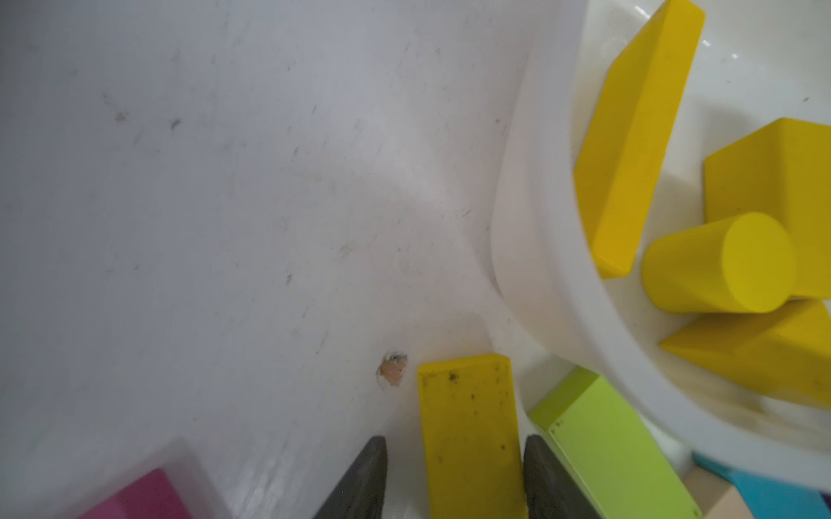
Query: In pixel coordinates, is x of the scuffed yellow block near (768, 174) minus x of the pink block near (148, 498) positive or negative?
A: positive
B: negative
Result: A
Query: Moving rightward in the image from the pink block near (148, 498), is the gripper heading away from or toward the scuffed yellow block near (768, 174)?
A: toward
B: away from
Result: A
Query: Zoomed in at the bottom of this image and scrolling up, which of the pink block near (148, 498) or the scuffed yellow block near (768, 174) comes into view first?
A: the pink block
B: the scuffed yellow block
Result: A
